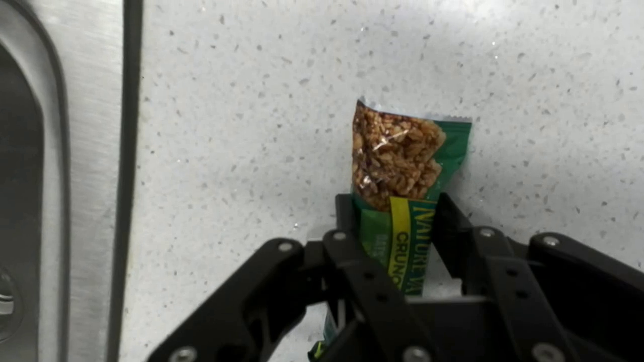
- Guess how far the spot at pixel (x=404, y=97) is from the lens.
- Around 16.7 cm.
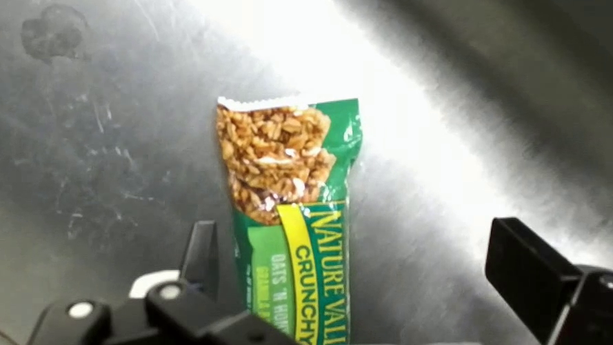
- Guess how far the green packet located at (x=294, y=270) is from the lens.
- Around 17.7 cm.
